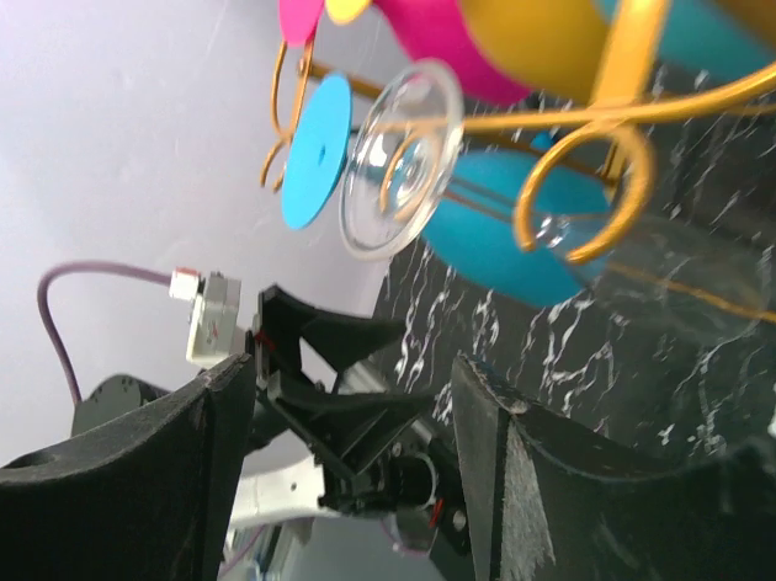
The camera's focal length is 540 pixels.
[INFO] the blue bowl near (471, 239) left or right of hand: Right
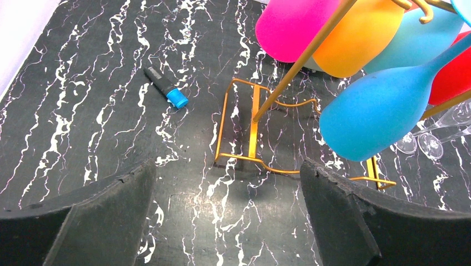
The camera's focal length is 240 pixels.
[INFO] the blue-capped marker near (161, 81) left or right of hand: Left
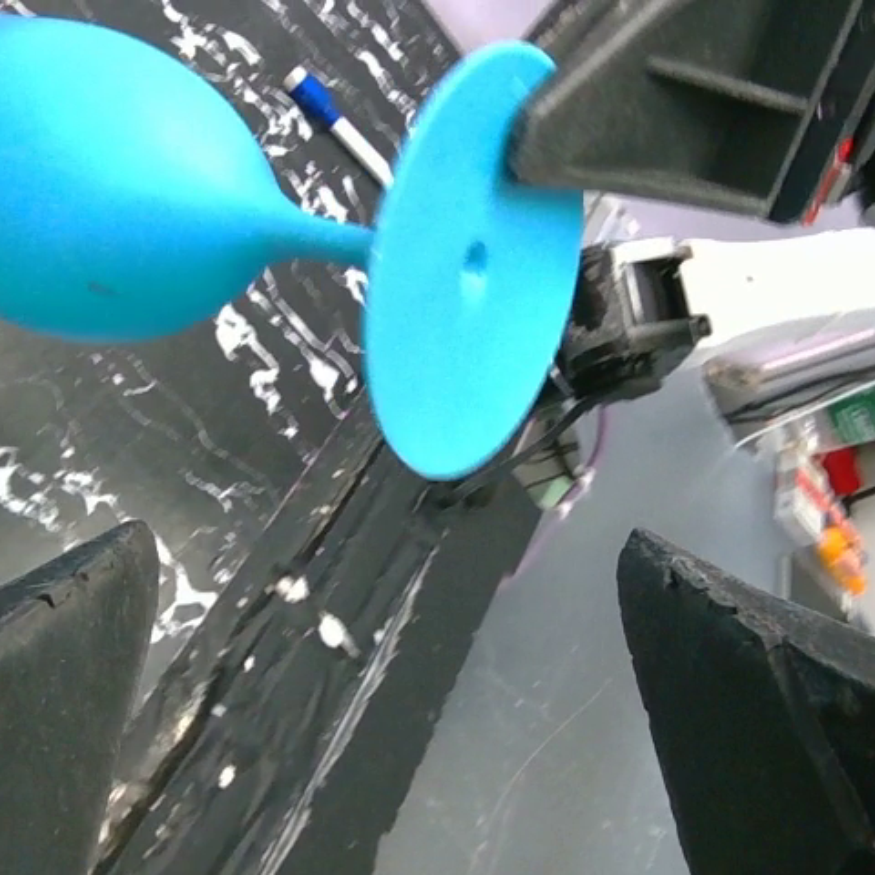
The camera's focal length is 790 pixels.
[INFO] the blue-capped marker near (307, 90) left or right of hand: Left
